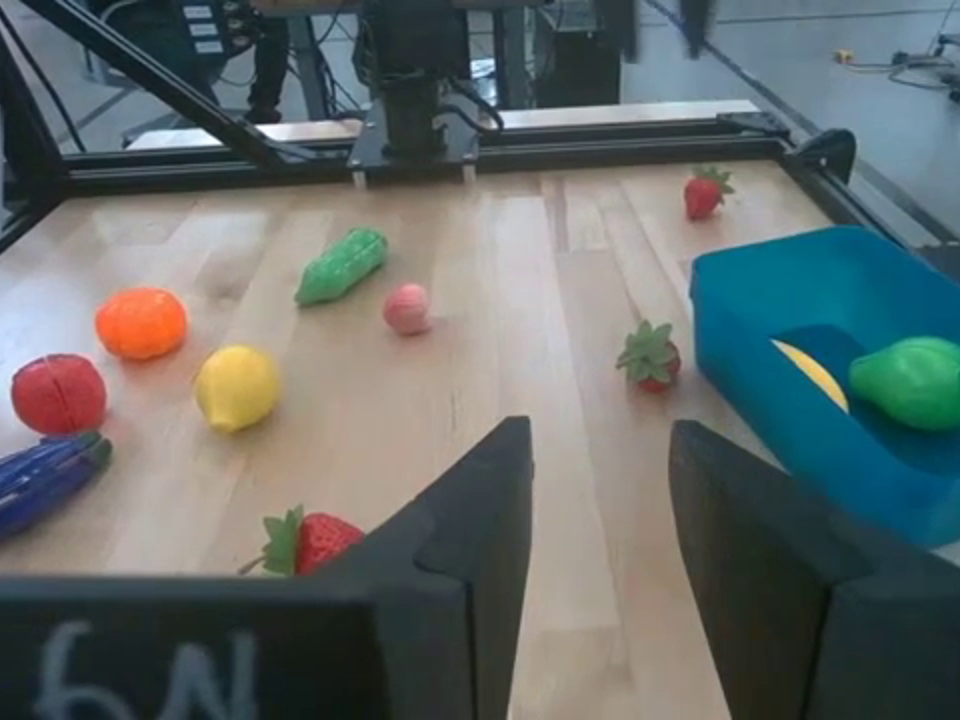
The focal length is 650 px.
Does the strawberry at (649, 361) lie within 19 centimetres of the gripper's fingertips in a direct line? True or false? False.
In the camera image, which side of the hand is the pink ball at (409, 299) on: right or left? Left.
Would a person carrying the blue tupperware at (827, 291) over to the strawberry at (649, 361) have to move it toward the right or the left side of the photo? Left.
